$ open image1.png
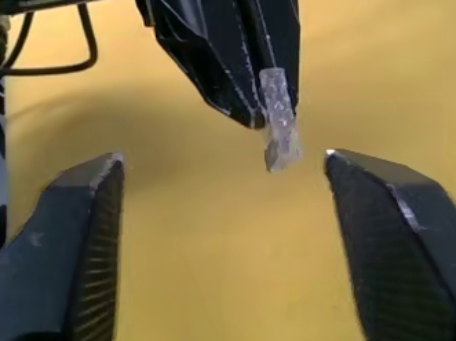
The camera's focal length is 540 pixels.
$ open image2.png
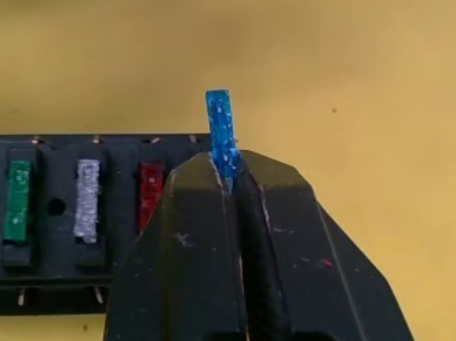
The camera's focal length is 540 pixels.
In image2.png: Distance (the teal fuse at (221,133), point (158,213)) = 0.030 meters
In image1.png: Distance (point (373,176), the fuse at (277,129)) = 0.035 meters
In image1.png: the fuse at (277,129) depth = 0.115 meters
